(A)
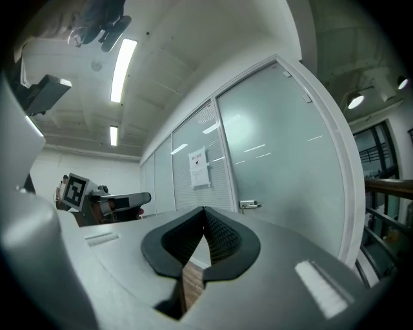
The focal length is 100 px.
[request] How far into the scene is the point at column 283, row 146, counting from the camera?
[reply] The camera is 61.1 centimeters from the point at column 283, row 146.
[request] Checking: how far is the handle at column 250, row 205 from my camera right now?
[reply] Somewhere near 73.8 centimeters.
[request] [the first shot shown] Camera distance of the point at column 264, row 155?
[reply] Roughly 71.1 centimeters.
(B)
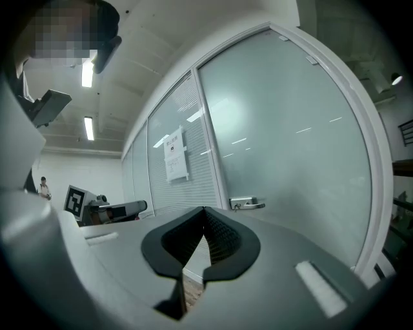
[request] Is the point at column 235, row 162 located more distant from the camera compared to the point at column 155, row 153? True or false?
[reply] false
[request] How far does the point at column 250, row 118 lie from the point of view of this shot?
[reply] The point at column 250, row 118 sits about 50.6 centimeters away.
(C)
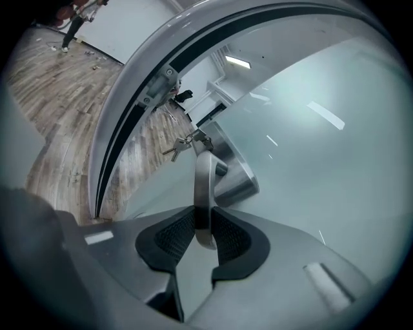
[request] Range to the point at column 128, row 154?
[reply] It's roughly 98.9 centimeters from the lens.
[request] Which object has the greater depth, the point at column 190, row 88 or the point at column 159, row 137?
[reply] The point at column 190, row 88 is the more distant one.
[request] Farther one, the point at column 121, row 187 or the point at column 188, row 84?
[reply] That would be the point at column 188, row 84.
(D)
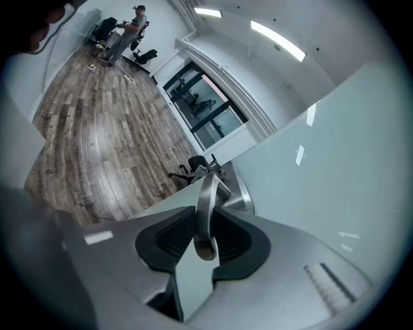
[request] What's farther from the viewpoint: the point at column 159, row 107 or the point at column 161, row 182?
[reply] The point at column 159, row 107 sits farther back.
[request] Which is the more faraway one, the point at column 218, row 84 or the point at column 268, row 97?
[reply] Farther: the point at column 218, row 84
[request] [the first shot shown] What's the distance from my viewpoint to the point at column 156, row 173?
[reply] That's 228.7 centimeters.
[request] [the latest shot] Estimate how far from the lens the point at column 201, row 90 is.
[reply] It's roughly 287.5 centimeters from the lens.
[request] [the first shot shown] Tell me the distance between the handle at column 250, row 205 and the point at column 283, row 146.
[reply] Roughly 53.6 centimeters in a straight line.
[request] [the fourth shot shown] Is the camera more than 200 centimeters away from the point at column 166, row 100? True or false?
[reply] true
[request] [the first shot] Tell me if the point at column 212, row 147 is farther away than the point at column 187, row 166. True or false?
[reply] false
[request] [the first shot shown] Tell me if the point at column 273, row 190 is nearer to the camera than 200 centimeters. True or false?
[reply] true
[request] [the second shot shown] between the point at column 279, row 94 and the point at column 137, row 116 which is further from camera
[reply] The point at column 137, row 116, I'd say.
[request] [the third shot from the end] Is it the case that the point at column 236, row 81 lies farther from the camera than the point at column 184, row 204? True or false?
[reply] false
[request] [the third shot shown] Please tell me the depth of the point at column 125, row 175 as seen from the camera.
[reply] About 84.6 centimeters.
